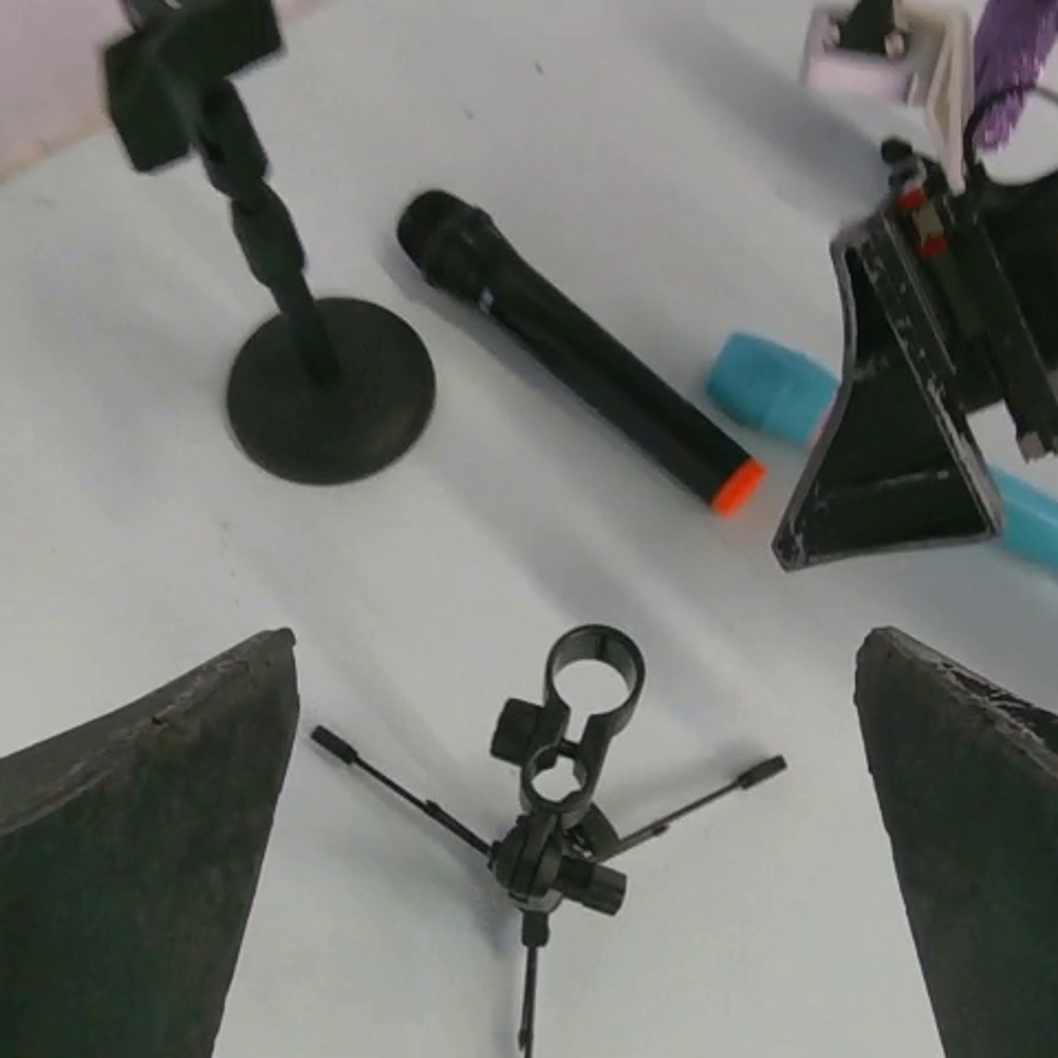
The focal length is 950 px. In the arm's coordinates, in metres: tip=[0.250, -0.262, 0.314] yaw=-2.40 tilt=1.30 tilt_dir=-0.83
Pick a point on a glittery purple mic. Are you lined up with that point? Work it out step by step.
Glittery purple mic: pixel (1017, 49)
Spot straight below the gripper: (566, 854)
Offset right in the image ~ 0.214 m
Offset up in the image ~ 0.357 m
Image right, in the arm's axes = (cos(yaw), sin(yaw)) = (cos(-2.40), sin(-2.40)) = (-0.737, -0.675)
Image up, in the arm's axes = (-sin(yaw), cos(yaw)) = (0.675, -0.737)
Move = offset right * image right + offset up * image up = 0.214 * (-0.737, -0.675) + 0.357 * (0.675, -0.737) = (0.083, -0.408) m
Target = tip + move = (0.250, -0.262) + (0.083, -0.408) = (0.333, -0.670) m
Length of the move = sqrt(0.083**2 + (-0.408)**2) = 0.416 m
Lined up (within 0.02 m)? 0.416 >= 0.02, so no
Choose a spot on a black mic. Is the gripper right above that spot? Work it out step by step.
Black mic: pixel (459, 252)
Spot straight below the gripper: (566, 854)
Offset right in the image ~ -0.059 m
Offset up in the image ~ 0.298 m
Image right, in the arm's axes = (cos(yaw), sin(yaw)) = (cos(-2.40), sin(-2.40)) = (-0.737, -0.675)
Image up, in the arm's axes = (-sin(yaw), cos(yaw)) = (0.675, -0.737)
Move = offset right * image right + offset up * image up = -0.059 * (-0.737, -0.675) + 0.298 * (0.675, -0.737) = (0.245, -0.180) m
Target = tip + move = (0.250, -0.262) + (0.245, -0.180) = (0.495, -0.442) m
Length of the move = sqrt(0.245**2 + (-0.180)**2) = 0.304 m
Lined up (within 0.02 m)? 0.304 >= 0.02, so no
